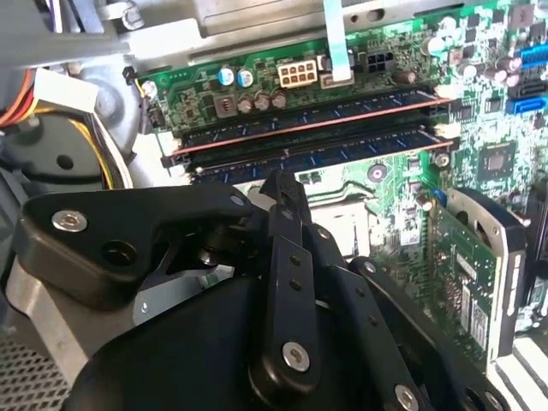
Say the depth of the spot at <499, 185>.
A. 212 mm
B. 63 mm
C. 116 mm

A

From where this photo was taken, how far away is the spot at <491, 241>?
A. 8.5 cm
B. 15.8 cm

B

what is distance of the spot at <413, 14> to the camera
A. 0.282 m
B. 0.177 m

B

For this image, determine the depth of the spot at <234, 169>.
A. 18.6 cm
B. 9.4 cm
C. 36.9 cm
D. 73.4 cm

A

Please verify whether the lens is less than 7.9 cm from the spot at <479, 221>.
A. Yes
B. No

B

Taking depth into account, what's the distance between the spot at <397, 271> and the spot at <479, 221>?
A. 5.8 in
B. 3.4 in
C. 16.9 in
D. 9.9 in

B

